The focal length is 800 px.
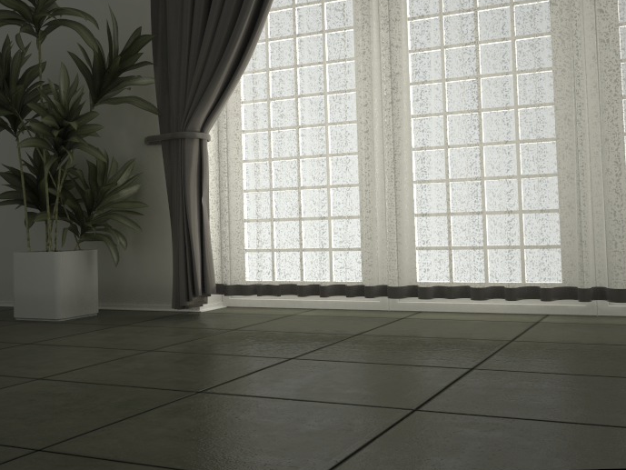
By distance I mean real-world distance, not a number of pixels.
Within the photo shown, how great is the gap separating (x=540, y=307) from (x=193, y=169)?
71.4 inches

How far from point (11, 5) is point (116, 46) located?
1.97 feet

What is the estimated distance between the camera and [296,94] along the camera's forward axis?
13.1 ft

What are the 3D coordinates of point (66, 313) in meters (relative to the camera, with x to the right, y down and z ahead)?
(-1.26, 0.40, 4.09)

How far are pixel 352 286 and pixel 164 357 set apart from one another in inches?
51.9

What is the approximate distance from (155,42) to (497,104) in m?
1.83

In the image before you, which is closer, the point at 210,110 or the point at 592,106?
the point at 592,106

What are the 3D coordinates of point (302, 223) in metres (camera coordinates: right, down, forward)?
(-0.06, -0.06, 4.00)

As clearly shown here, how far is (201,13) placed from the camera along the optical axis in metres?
4.03

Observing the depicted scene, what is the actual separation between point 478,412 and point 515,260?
5.73ft

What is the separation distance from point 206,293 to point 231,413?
2114mm

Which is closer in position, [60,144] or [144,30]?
[60,144]

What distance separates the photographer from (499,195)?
369cm

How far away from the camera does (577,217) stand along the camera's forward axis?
137 inches

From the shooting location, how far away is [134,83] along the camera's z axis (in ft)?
14.0

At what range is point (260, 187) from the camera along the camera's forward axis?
4.13 m

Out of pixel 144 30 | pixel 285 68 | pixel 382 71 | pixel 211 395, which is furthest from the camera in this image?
pixel 144 30

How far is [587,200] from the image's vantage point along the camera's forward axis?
3460 millimetres

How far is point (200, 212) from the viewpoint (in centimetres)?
407

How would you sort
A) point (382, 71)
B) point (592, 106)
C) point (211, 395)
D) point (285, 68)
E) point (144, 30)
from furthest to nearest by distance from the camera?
point (144, 30) → point (285, 68) → point (382, 71) → point (592, 106) → point (211, 395)

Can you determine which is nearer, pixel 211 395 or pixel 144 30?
pixel 211 395

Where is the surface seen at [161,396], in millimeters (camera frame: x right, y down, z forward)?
(-411, 437, 2179)

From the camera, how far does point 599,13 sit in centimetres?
343
